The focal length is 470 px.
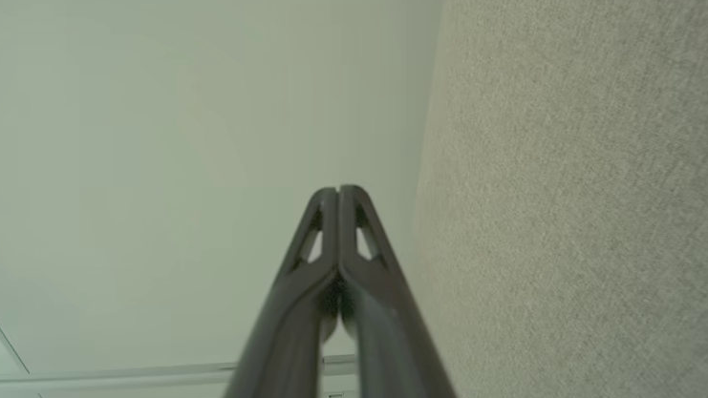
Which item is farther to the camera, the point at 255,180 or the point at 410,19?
the point at 255,180

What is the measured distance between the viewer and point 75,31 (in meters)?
0.679

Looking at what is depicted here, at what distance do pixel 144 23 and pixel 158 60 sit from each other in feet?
0.201

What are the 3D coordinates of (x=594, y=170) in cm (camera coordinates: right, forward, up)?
(10.4, 21.0, 1.3)

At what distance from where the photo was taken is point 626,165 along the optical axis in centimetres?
19.2

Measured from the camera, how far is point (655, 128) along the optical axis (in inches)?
6.88

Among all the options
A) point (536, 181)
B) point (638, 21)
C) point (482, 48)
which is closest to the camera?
point (638, 21)

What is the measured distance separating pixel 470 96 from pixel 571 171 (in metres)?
0.132

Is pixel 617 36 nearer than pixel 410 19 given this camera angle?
Yes

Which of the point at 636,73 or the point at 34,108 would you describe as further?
the point at 34,108

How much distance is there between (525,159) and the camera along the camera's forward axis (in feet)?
0.872

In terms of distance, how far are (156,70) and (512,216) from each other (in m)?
0.648

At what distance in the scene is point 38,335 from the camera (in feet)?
3.537

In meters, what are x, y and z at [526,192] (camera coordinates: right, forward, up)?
(0.096, 0.269, 0.004)

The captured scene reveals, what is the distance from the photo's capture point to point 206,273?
1.019 meters

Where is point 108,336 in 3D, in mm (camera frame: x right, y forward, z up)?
(-586, 1106, -329)

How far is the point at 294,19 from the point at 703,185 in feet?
2.148

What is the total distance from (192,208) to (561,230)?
0.791 m

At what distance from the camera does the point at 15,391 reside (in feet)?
3.810

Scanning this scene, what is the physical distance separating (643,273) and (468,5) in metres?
0.229

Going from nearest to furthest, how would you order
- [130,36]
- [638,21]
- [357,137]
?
[638,21] → [130,36] → [357,137]

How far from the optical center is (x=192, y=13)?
687 mm

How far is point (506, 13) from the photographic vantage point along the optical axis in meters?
0.277
